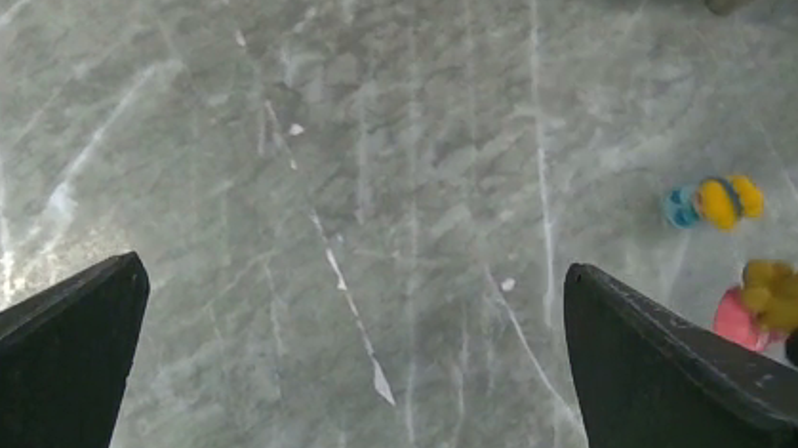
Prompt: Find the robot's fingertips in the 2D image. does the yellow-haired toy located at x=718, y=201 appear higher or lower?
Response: higher

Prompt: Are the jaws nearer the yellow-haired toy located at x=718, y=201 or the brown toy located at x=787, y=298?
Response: brown toy

